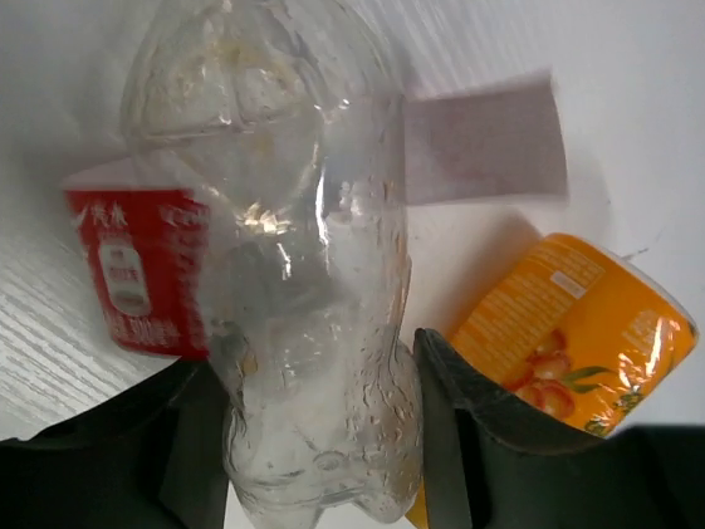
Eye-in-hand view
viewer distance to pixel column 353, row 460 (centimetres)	11.9
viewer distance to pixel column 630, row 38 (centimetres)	18.0
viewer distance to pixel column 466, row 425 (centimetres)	8.0
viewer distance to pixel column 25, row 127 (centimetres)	11.0
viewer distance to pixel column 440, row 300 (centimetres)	18.5
